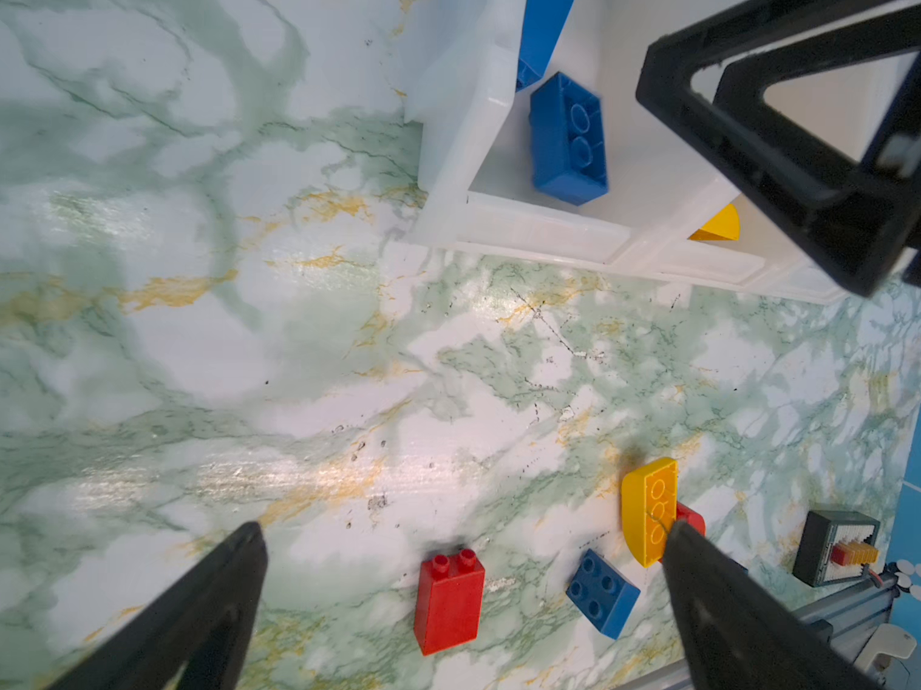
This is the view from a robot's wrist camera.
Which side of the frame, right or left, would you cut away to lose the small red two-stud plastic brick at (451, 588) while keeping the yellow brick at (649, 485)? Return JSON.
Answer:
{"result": "left"}
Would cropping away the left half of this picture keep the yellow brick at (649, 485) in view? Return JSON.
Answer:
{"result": "yes"}
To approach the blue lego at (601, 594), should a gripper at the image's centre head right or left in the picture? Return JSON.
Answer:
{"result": "right"}
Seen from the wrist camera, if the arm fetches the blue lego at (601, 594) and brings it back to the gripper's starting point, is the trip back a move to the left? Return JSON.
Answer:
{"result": "yes"}
